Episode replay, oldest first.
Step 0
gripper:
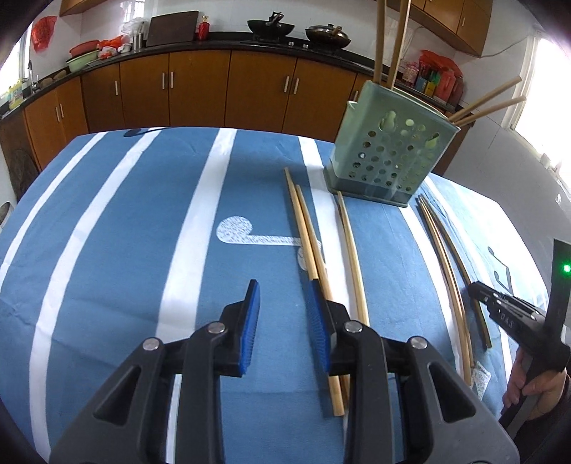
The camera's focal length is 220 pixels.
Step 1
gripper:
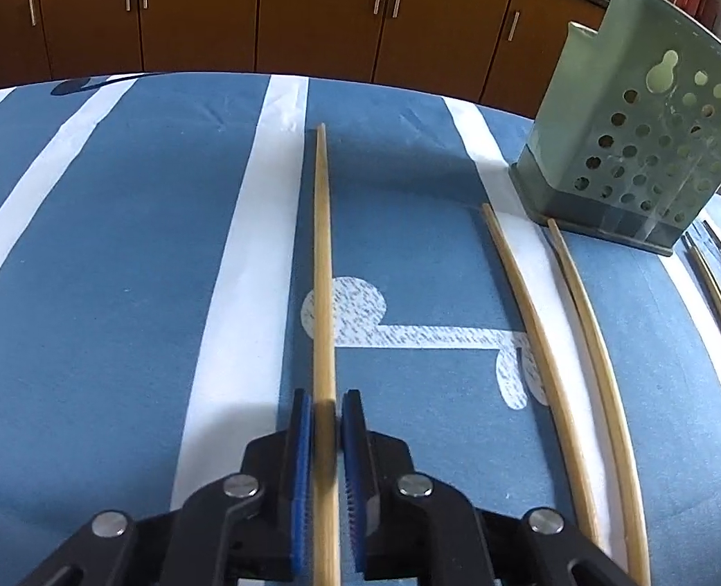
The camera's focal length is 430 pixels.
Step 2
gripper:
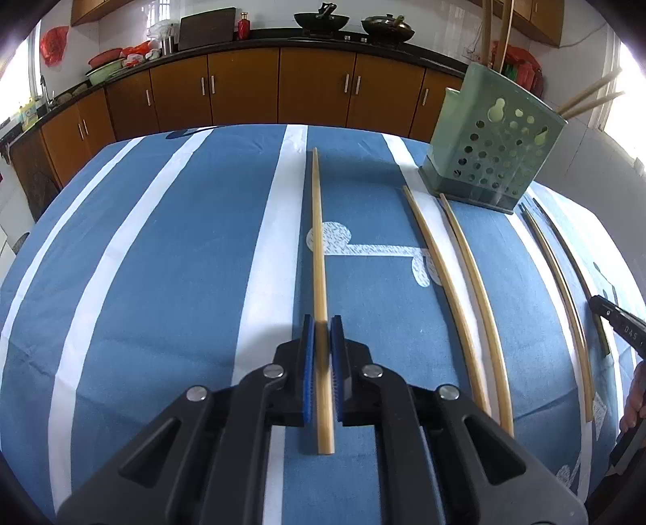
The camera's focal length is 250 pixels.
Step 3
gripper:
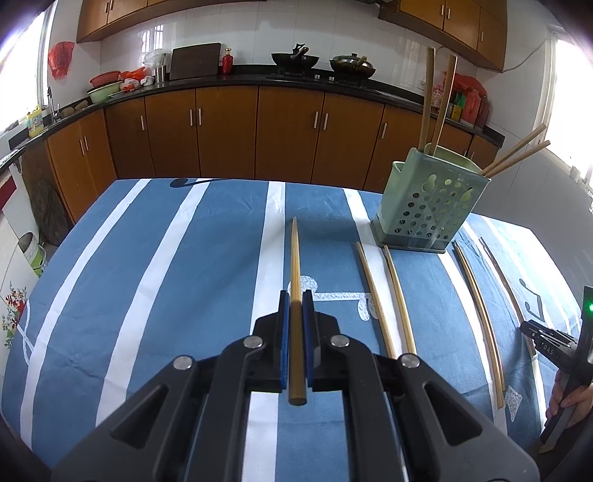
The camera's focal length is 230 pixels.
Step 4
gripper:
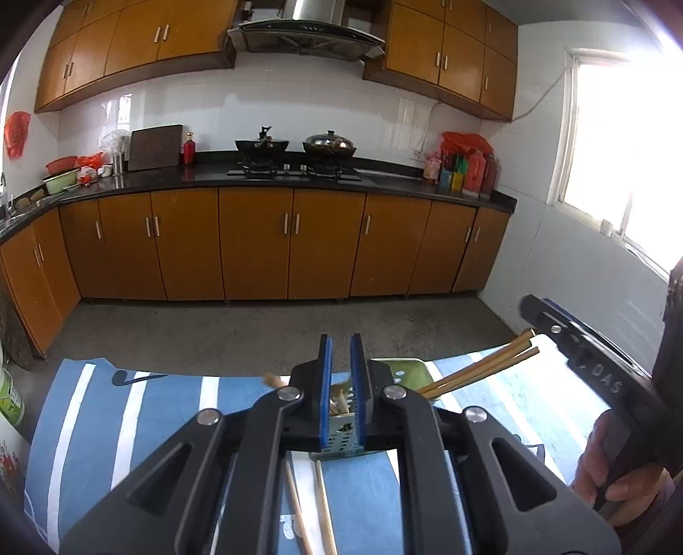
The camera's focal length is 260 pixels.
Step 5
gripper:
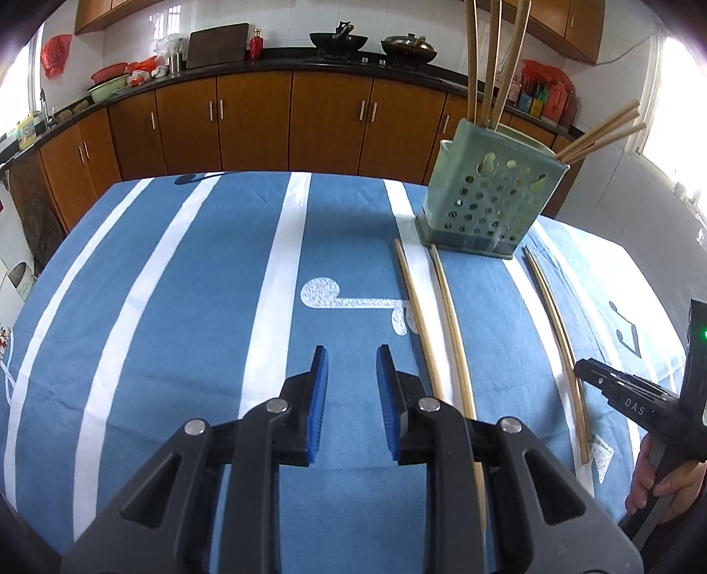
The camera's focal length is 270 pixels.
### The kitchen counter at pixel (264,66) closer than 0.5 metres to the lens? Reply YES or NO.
NO

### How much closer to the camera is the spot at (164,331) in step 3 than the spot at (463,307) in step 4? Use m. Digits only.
1.624

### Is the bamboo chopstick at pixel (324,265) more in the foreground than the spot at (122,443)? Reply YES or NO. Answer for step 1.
NO

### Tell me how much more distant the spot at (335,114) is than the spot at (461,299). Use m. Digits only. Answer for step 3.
0.915

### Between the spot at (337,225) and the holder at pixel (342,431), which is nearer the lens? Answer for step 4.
holder at pixel (342,431)

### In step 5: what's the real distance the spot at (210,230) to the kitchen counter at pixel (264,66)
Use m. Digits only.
1.150

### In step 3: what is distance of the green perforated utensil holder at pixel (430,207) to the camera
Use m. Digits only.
0.243

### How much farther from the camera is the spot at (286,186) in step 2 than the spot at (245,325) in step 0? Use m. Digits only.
0.121

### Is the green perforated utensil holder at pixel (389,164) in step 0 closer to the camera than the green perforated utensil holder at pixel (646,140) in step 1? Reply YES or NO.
NO

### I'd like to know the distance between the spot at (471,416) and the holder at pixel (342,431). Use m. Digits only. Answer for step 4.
0.211

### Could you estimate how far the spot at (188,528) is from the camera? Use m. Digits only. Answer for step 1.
0.061

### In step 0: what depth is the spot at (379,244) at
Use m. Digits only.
0.216

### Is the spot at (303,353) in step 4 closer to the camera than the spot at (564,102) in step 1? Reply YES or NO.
NO

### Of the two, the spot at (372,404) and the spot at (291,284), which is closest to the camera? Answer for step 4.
spot at (372,404)

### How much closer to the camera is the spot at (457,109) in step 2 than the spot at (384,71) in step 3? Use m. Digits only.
1.178

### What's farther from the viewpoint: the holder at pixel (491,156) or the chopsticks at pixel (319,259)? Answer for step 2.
holder

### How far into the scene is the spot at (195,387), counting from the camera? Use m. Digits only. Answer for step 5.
0.148

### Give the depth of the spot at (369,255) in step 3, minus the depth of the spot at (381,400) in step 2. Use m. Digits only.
0.212

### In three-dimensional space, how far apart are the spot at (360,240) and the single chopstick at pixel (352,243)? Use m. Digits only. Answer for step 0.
0.018

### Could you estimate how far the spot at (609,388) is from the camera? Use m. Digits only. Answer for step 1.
0.147

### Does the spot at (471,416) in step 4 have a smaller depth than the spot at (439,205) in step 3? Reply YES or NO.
YES

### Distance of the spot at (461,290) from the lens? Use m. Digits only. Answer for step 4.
1.822

